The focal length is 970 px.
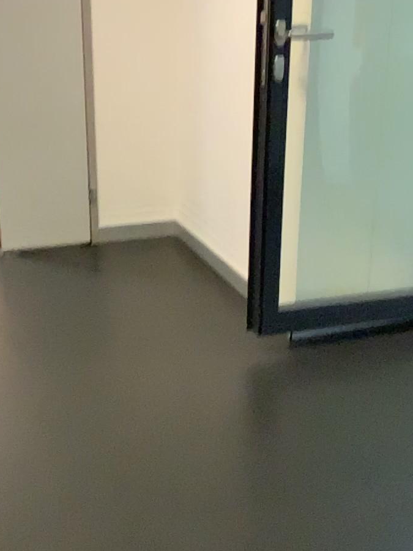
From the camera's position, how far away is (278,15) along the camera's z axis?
10.1ft

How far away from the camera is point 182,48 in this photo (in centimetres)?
444

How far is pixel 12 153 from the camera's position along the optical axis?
4.35 meters

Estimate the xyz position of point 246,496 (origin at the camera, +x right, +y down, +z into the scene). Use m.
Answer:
(0.11, 0.58, 2.54)

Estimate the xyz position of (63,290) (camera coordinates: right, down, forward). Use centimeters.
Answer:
(-60, 6, 406)

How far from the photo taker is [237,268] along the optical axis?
4025 mm

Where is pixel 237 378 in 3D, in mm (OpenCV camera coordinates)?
(102, 340, 3229)

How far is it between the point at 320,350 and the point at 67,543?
137 centimetres

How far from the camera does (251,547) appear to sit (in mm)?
2329

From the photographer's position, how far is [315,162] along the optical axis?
3288 mm

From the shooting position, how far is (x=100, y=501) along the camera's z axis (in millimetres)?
2520

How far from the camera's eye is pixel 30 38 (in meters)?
4.22

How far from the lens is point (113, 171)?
4571 mm
